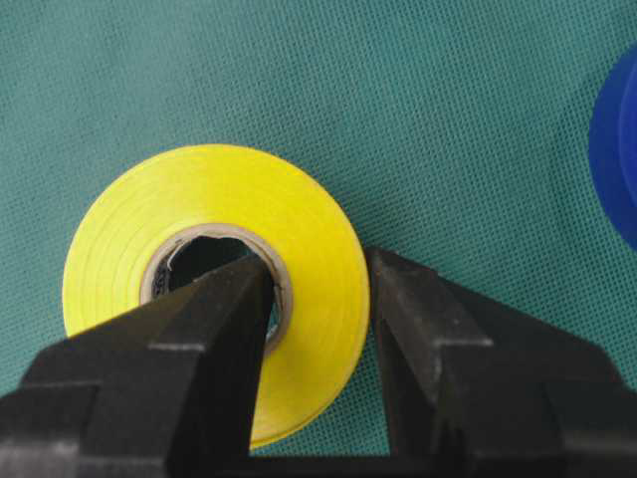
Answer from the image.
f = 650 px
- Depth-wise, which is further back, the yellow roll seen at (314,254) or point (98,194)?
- Point (98,194)
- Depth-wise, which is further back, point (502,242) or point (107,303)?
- Point (502,242)
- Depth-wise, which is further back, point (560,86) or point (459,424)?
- Point (560,86)
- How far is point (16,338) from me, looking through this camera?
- 179 millimetres
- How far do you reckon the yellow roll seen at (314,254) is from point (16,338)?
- 92 millimetres
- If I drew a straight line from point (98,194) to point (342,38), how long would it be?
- 78 millimetres
